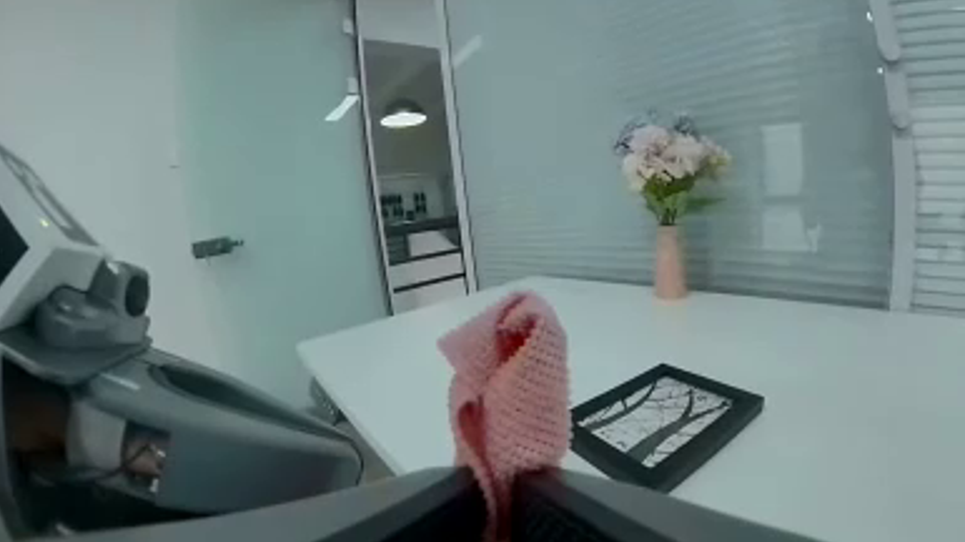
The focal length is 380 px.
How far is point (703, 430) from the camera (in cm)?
25.6
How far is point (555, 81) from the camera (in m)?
0.834
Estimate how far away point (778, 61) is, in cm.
47.2
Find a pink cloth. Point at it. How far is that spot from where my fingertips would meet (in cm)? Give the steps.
Where the fingertips would meet: pixel (478, 455), depth ~ 10.7 cm
Pink cloth: pixel (512, 377), depth ~ 10.6 cm
Forward = object depth - fingertip depth = 10.6 - 10.7 = -0.1 cm
Right of the fingertips ~ 1.0 cm
Down from the fingertips ~ -2.5 cm
Total distance = sqrt(forward**2 + right**2 + down**2) = sqrt((-0.1)**2 + 1.0**2 + (-2.5)**2) = 2.7 cm
